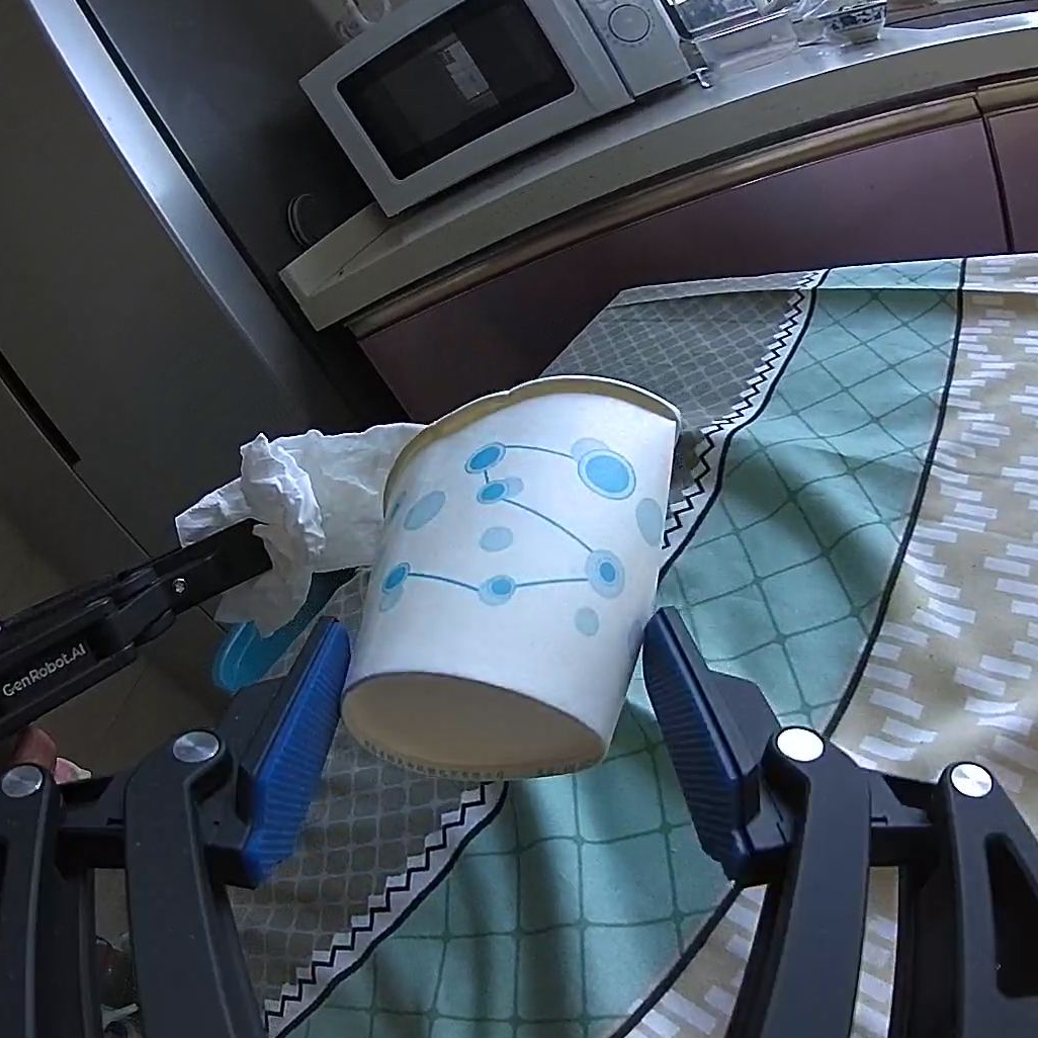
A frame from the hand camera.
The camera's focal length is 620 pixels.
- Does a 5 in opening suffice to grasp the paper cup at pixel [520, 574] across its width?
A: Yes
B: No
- A: Yes
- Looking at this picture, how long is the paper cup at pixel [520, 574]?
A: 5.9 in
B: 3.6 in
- B: 3.6 in
